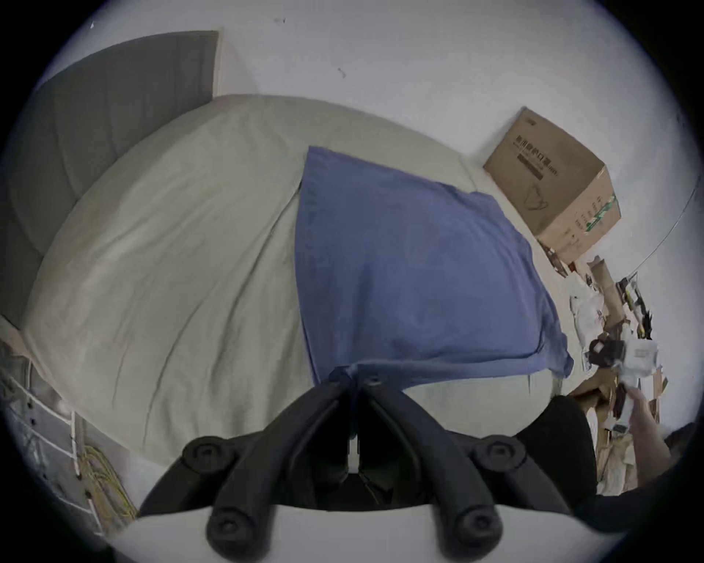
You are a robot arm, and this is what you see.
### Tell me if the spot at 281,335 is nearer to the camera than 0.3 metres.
yes

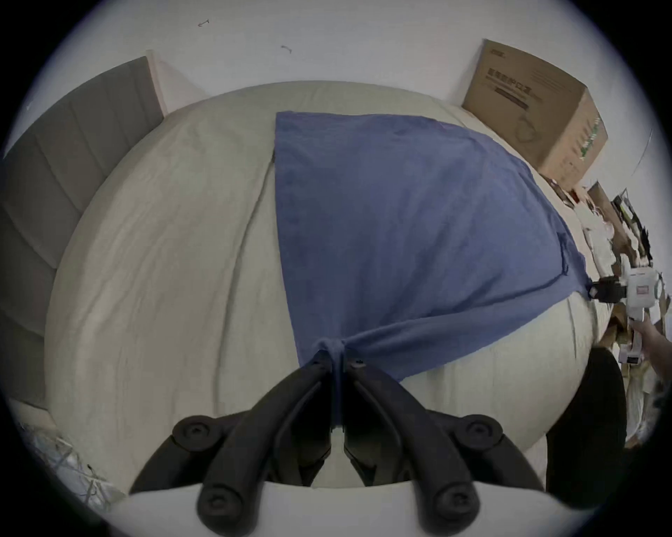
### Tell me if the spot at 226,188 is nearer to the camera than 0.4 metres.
yes

